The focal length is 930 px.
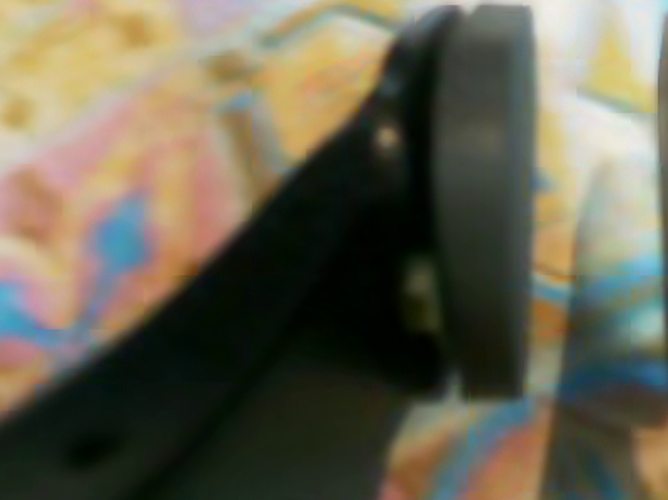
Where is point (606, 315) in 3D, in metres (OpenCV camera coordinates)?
(0.048, 0.012, 0.161)

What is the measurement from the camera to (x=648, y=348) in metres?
0.158

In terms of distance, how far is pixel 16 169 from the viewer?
0.219 m

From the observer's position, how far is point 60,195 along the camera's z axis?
0.701ft

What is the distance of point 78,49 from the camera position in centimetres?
21.1

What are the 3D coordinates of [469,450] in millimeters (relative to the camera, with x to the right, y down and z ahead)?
(25, 36, 173)

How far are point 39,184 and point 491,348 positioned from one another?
0.144 m

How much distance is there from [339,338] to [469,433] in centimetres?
9.6

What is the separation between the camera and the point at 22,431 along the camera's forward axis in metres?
0.069

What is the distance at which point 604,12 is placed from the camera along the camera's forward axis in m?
0.160

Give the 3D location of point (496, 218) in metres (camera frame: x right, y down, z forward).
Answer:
(0.015, -0.003, 0.088)

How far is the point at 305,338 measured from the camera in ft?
0.251

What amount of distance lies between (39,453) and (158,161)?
14.1 centimetres

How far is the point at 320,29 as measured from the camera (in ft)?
0.611

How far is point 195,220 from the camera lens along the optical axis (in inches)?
7.85
